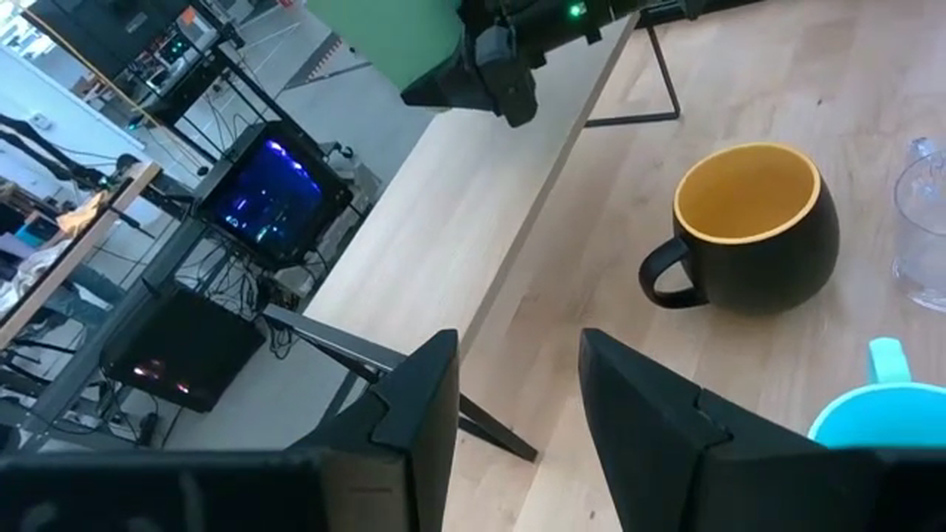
Would a person facing the camera need to reach to their right to get the light blue mug at x=889, y=414? No.
Is a leftward sweep from the image centre the one that risks meeting the light blue mug at x=889, y=414? No.
If the right half of the photo were blacked out, could you still see the black mug at x=754, y=244? No.
